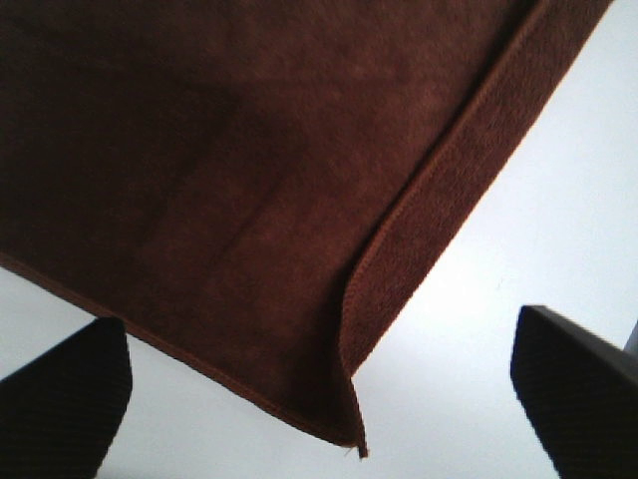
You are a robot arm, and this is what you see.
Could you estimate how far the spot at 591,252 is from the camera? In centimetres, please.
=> 23.6 cm
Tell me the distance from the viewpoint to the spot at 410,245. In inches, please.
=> 8.2 in
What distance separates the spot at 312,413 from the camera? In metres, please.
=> 0.219 m
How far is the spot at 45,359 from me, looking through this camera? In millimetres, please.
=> 94 mm
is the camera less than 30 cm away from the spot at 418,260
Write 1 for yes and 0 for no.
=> 1
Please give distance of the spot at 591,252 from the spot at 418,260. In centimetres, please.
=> 9.0 cm
